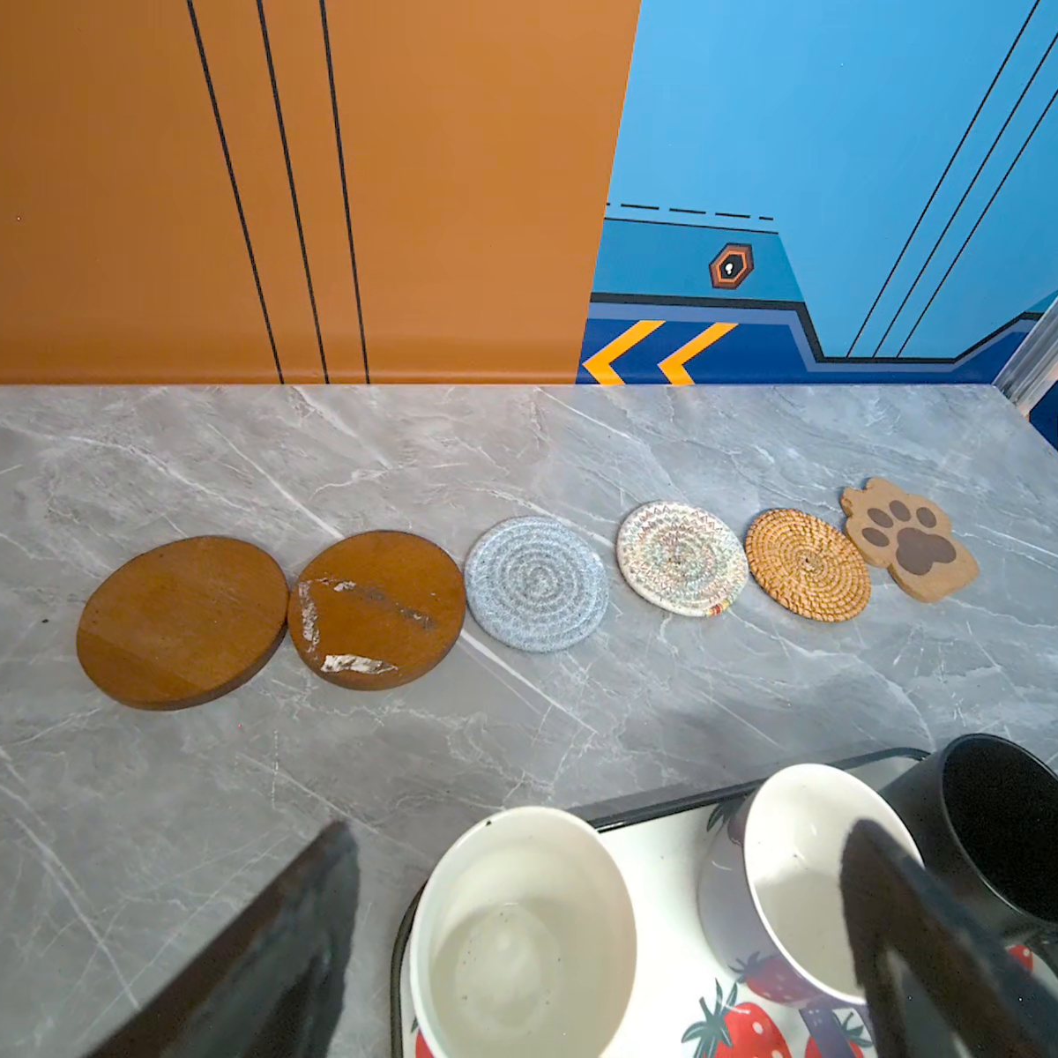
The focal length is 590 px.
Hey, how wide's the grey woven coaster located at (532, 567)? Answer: 3.9 inches
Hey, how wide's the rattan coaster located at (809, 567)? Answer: 4.2 inches
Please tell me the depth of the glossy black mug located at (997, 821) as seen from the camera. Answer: 12.8 inches
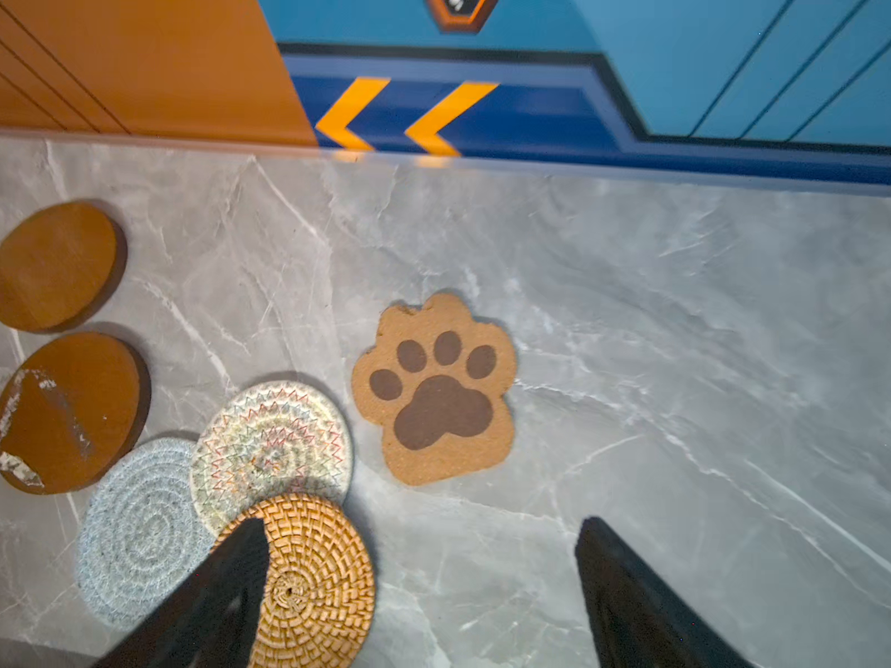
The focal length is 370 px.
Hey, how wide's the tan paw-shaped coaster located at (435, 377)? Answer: 4.5 inches
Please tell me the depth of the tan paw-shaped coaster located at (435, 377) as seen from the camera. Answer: 10.5 inches
